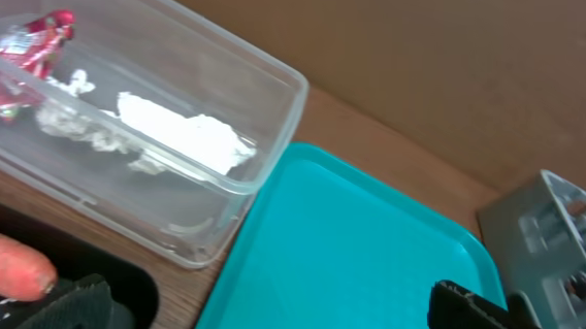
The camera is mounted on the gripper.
(1) if the hand moves 57 millimeters straight ahead, does it still fall short of the carrot at 5,265
Solution: Yes.
(2) Left or right of the claw is the carrot at 5,265?
Solution: Left.
